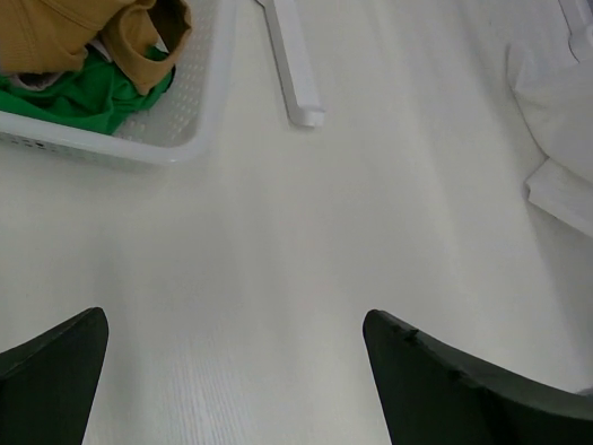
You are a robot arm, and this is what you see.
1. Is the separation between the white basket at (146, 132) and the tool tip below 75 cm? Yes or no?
yes
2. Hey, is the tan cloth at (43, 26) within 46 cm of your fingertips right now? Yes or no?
yes
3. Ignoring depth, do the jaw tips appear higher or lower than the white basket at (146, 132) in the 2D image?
lower
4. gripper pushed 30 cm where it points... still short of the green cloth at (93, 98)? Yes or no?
no
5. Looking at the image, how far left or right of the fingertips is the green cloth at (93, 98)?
left 11.4 cm
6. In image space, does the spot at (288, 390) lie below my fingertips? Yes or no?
yes
